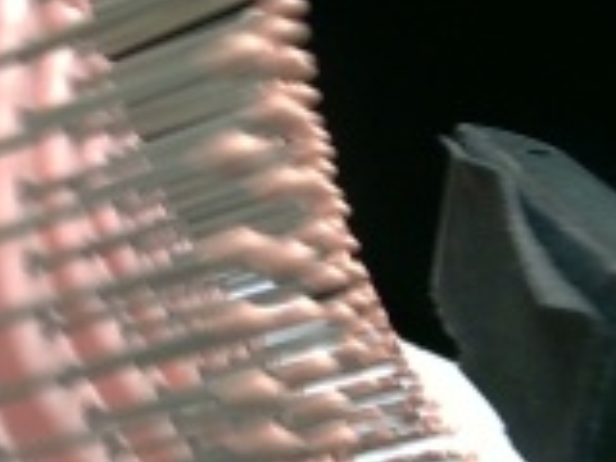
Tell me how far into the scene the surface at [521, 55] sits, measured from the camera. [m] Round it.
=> 1.10 m.
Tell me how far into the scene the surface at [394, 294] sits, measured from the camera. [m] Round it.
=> 1.24 m.
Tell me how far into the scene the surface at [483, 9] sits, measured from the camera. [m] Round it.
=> 1.11 m.
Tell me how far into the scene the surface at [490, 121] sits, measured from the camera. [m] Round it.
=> 1.14 m.
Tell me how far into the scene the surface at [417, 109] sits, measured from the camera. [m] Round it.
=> 1.18 m.
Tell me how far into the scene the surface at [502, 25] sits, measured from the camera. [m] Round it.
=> 1.11 m.
